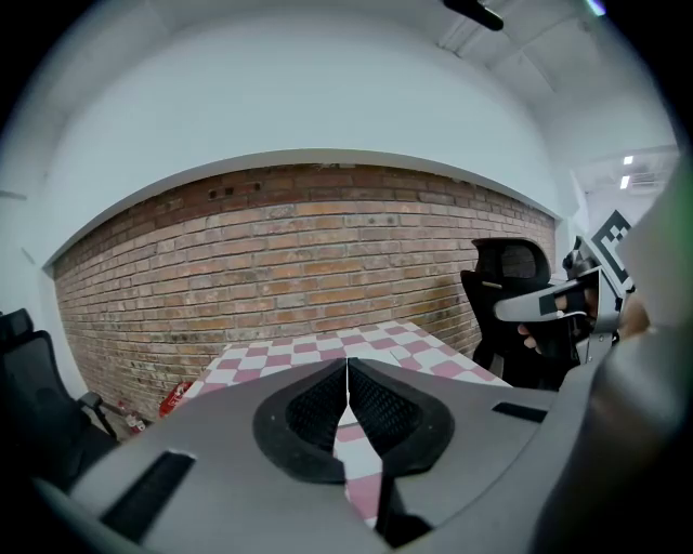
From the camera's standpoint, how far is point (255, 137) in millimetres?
403

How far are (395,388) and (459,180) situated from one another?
108.7cm

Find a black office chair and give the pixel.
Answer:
(509, 282)

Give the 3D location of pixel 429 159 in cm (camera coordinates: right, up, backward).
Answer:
(33.7, 47.9, -53.2)

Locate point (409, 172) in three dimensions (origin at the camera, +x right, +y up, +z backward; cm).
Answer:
(30.3, 49.9, -66.4)

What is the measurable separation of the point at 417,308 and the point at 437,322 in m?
0.169

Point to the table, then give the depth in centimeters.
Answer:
[374, 340], 57.3 centimeters

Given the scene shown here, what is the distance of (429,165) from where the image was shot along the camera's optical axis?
567 mm

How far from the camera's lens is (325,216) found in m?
0.615

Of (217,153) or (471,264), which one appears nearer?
(217,153)

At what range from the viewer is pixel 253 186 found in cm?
54.5

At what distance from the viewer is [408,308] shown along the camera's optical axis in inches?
28.65

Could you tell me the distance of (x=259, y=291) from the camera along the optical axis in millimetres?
592

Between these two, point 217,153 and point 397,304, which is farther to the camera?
point 397,304

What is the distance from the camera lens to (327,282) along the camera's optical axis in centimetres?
64.1

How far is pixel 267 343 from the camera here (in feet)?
1.925

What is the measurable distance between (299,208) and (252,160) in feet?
0.796

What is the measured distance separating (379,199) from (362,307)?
46.9 centimetres

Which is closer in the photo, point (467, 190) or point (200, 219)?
point (200, 219)
